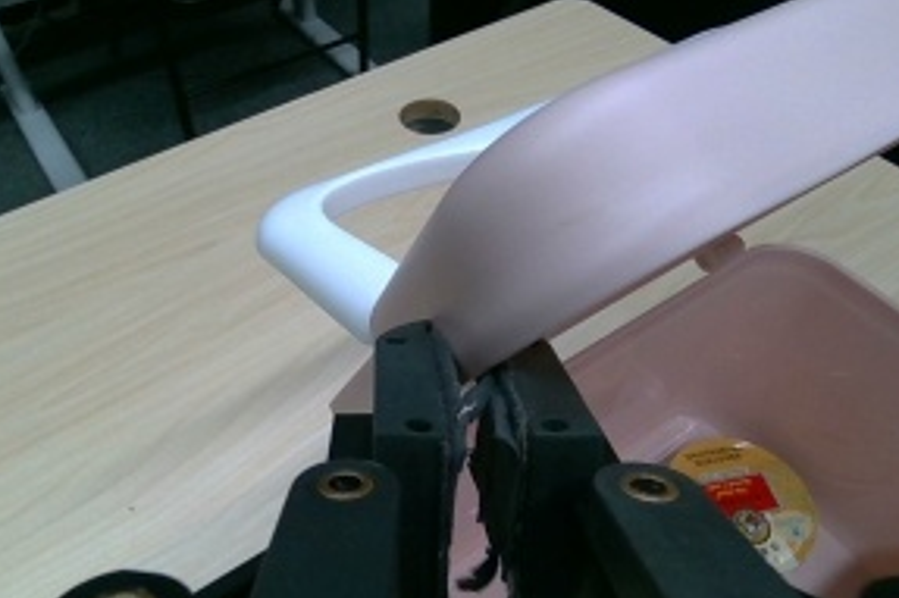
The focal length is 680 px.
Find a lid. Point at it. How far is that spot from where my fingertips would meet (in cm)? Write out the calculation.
Where the fingertips would meet: at (458, 392), depth ≈ 11.4 cm
Lid: at (709, 161), depth ≈ 8.7 cm
Ahead = object depth - fingertip depth = 8.7 - 11.4 = -2.7 cm
Right of the fingertips ≈ 3.0 cm
Down from the fingertips ≈ -3.1 cm
Total distance = √(ahead² + right² + down²) = √((-2.7)² + 3.0² + (-3.1)²) = 5.1 cm
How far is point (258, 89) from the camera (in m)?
1.66
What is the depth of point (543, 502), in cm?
7.8
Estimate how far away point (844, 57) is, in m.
0.09
